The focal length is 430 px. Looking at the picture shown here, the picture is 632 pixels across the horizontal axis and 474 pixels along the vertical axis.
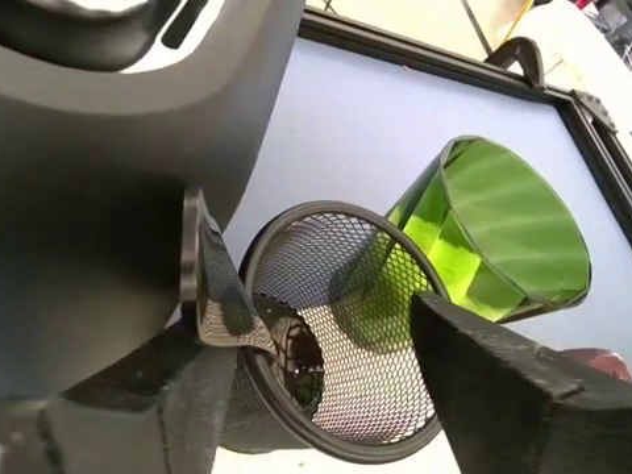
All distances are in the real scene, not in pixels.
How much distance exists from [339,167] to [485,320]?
26.2cm

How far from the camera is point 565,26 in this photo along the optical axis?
1607mm

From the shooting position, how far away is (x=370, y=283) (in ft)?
0.671

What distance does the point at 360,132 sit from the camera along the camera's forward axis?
37.1 cm

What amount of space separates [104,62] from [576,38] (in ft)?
6.369

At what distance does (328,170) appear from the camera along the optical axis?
1.096 ft

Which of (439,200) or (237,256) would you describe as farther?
(237,256)

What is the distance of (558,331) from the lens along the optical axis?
0.375m

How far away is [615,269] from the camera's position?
465 millimetres

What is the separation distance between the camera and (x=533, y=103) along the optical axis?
0.550 m

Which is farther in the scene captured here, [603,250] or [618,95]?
[618,95]

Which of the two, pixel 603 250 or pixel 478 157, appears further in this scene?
pixel 603 250

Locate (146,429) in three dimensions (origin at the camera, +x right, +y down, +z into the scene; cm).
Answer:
(-2.3, 2.7, 5.7)

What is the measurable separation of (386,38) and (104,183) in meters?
0.430

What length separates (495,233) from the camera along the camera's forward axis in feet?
0.786

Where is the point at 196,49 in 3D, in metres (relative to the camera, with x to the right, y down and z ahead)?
(-0.016, -0.026, 0.057)

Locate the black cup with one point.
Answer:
(339, 329)

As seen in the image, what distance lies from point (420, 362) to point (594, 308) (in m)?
0.394
